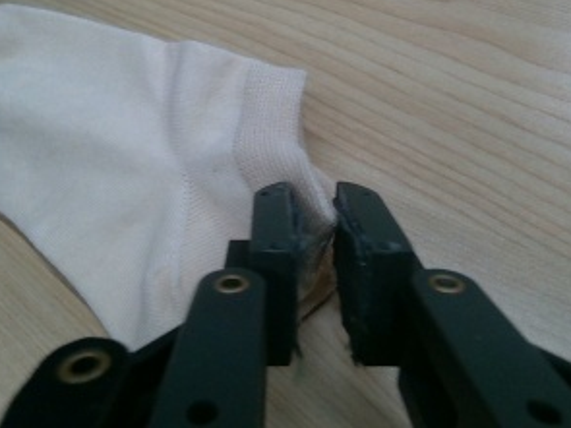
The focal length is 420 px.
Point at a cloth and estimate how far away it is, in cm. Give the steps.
Position in the image: (117, 132)
Endpoints: (35, 247), (226, 52)
Size in the image = √((226 - 35)² + (247 - 52)²) = 273 px
Physical size ≈ 8.6 cm
Distance from the camera = focal length · physical size / size in the image = 420 · 8.6 / 273 = 13.2 cm
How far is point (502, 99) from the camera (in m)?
0.140
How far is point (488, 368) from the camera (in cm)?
5.1
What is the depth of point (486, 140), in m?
0.133
